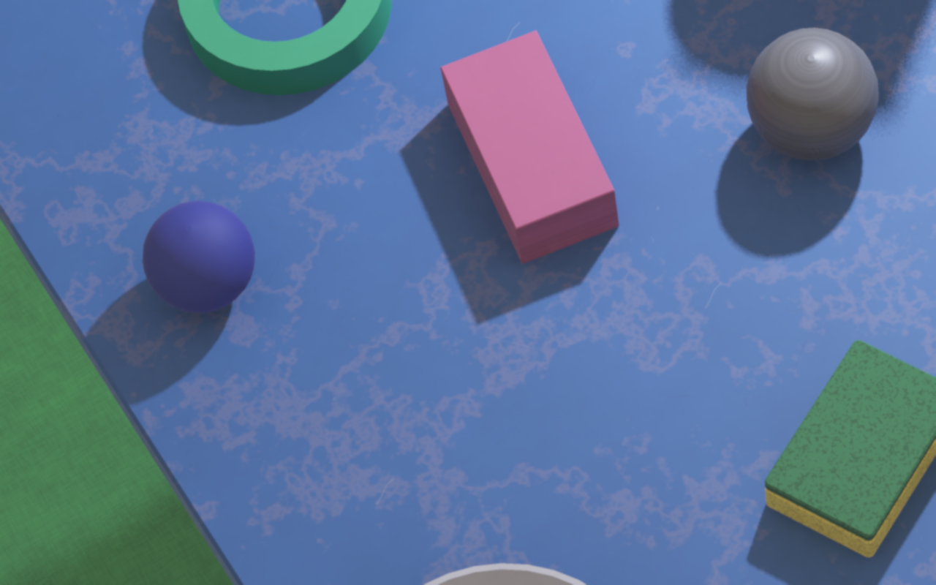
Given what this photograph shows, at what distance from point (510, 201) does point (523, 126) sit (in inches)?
1.74

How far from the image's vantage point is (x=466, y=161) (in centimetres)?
169.2

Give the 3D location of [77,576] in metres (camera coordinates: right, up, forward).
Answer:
(-0.289, -0.210, 2.416)

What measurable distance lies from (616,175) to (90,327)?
28.0cm

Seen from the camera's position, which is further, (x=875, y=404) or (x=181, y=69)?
(x=181, y=69)

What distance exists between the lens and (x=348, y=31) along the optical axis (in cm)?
171.0

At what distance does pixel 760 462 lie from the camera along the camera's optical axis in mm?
1589

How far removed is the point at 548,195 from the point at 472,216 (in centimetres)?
5.7

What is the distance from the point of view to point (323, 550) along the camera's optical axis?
1591 millimetres

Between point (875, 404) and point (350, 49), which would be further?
point (350, 49)

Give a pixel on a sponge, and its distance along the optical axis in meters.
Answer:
(858,450), 1.559 meters

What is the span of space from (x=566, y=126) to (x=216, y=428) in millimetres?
233

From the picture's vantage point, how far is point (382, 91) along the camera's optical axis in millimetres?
1719

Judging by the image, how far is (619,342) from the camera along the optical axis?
5.348 ft

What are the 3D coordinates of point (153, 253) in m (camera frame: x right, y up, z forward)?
(-0.157, 0.020, 1.628)

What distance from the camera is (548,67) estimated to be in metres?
1.671

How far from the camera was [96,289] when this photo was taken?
1678 mm
